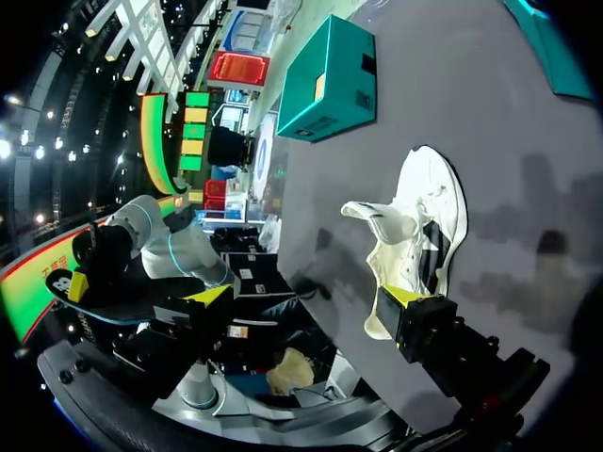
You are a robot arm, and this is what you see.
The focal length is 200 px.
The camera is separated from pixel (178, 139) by 5974 millimeters.
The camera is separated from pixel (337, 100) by 360 millimeters.
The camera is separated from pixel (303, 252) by 747 millimeters.
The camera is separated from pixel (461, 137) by 219 millimeters.
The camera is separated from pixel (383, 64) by 355 millimeters.
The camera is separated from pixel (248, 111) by 6503 millimeters.
